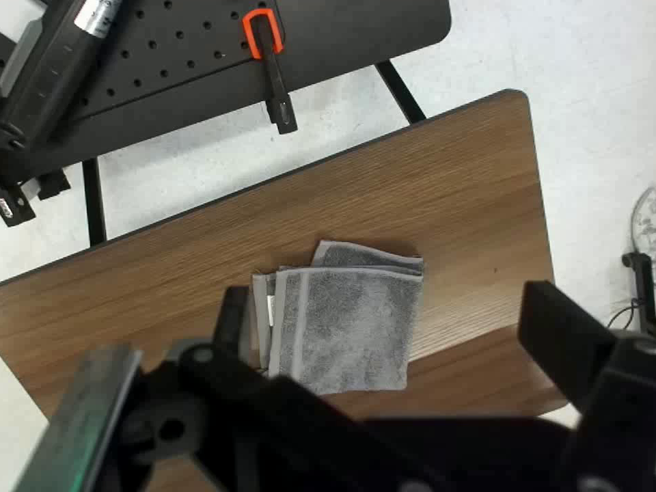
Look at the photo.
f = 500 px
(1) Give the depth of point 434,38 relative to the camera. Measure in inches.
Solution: From the lens, point 434,38 is about 18.7 inches away.
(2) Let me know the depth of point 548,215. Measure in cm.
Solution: The distance between the lens and point 548,215 is 131.9 centimeters.
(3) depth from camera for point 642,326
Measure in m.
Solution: From where the picture was taken, point 642,326 is about 1.452 meters away.
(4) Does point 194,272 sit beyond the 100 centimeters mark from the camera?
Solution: no
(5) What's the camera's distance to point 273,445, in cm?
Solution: From where the picture was taken, point 273,445 is about 8.8 centimeters away.
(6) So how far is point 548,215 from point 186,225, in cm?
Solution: As the crow flies, point 548,215 to point 186,225 is 107.3 centimeters.
